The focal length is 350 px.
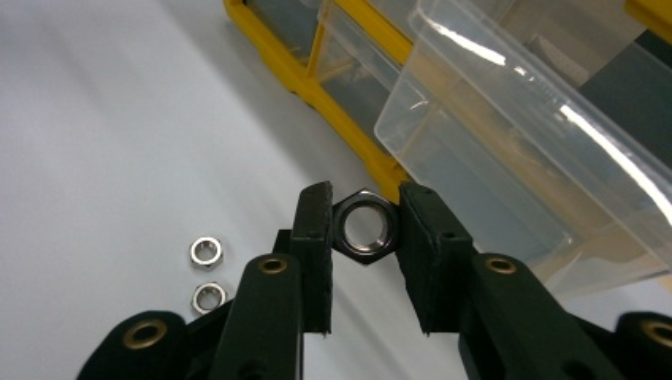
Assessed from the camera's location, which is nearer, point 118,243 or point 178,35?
point 118,243

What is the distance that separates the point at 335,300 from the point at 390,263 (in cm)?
5.5

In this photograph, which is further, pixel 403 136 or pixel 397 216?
pixel 403 136

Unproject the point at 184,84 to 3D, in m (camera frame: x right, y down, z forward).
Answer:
(-0.139, -0.097, 0.316)

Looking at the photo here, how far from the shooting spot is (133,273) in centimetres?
22.5

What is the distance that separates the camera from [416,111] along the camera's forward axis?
15.8cm

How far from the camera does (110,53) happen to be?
312 millimetres

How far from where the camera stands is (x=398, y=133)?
0.558ft

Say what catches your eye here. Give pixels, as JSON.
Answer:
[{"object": "pulled-out clear drawer", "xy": [525, 151]}]

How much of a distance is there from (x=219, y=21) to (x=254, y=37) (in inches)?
2.36

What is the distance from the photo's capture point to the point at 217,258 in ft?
0.772

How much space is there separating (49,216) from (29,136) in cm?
7.1

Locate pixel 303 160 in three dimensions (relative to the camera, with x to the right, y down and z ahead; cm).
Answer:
(-2.8, -2.6, 30.6)

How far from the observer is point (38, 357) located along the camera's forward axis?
7.51 inches

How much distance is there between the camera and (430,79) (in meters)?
0.143

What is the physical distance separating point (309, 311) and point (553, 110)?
89 millimetres

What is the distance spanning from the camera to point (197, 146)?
0.286 m

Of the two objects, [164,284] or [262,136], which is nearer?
[164,284]
